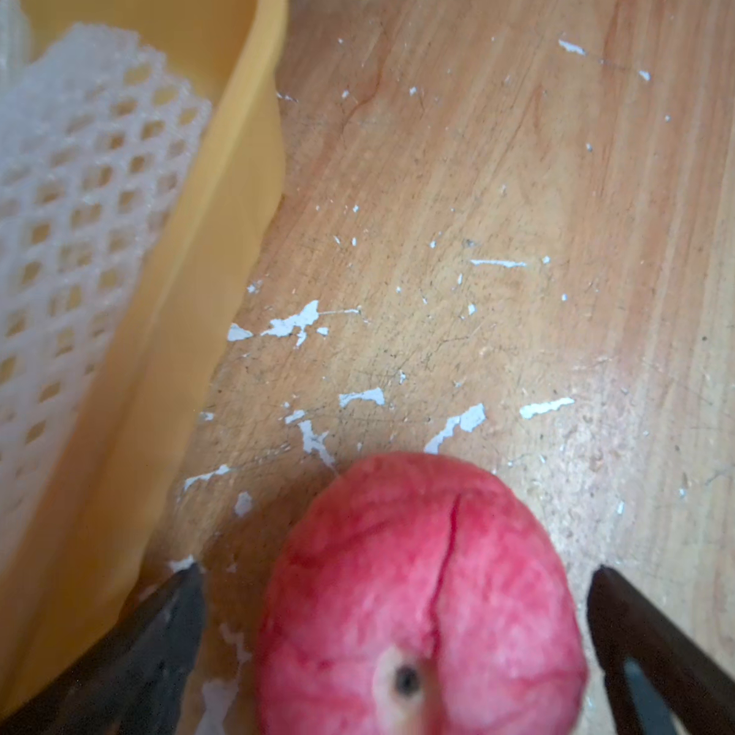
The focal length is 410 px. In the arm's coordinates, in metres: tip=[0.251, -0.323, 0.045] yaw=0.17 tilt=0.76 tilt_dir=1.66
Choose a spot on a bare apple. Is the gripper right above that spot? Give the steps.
Bare apple: at (419, 592)
Where the gripper would land: (396, 588)
Error right in the image ≈ 0.002 m
Error up in the image ≈ 0.006 m
Image right, in the arm's axes = (cos(yaw), sin(yaw)) = (cos(0.17), sin(0.17)) = (0.986, 0.169)
Image up, in the arm's axes = (-sin(yaw), cos(yaw)) = (-0.169, 0.986)
Move = error right × image right + error up × image up = 0.002 × (0.986, 0.169) + 0.006 × (-0.169, 0.986) = (0.001, 0.006) m
New position = tip + move = (0.251, -0.323) + (0.001, 0.006) = (0.252, -0.317) m
Length of the move = √(0.001² + 0.006²) = 0.006 m
Lined up (within 0.02 m)? 0.006 < 0.02, so yes
